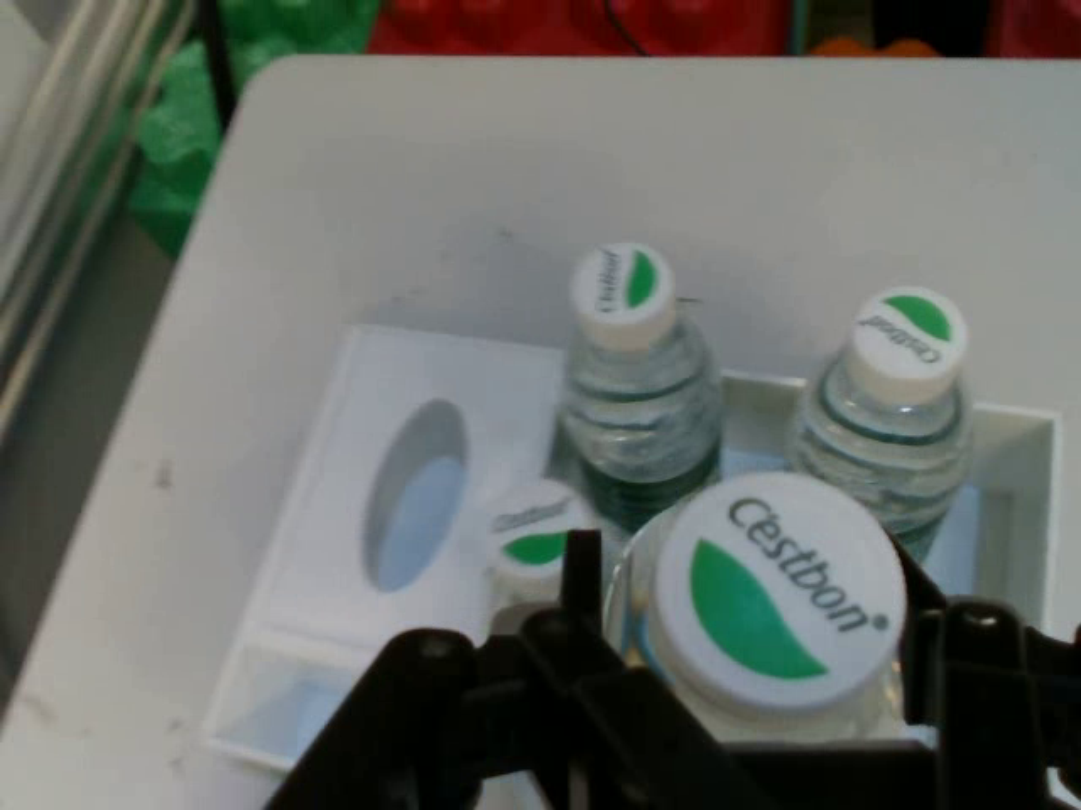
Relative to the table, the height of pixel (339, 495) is 0.081 meters.
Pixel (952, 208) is 0.000 meters above the table.
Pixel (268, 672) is 0.061 meters above the table.
